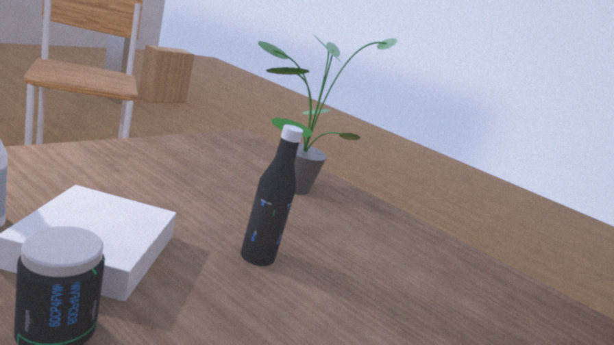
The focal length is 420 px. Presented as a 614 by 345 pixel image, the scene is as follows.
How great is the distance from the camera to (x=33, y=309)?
16.00 inches

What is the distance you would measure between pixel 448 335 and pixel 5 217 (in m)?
0.693

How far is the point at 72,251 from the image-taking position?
1.371ft

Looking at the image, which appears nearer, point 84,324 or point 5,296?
point 84,324

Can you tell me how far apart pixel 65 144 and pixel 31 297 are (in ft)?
1.912

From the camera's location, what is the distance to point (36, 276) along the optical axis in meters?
0.397

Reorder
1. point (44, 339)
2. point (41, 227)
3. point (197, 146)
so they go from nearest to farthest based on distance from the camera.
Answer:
point (44, 339) → point (41, 227) → point (197, 146)

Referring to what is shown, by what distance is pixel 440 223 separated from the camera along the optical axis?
2762 mm

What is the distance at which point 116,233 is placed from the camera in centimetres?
58.1

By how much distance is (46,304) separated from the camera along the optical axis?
1.327ft

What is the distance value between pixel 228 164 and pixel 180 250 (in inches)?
16.07

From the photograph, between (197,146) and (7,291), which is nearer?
(7,291)

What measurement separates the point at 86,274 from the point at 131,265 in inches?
4.36

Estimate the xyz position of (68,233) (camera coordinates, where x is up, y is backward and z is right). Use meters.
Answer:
(-0.064, -0.442, -0.252)

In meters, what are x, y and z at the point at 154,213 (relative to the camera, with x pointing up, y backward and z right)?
(-0.065, -0.653, -0.237)

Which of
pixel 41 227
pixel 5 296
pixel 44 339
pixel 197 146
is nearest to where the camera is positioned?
pixel 44 339

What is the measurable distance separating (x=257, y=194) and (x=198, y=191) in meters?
0.257

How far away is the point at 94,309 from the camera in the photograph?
0.448 m

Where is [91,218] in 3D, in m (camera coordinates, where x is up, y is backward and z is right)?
(-0.066, -0.595, -0.306)

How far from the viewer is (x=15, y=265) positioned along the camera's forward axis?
522 millimetres

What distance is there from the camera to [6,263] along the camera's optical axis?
0.521m

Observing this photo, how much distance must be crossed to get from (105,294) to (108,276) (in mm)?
28
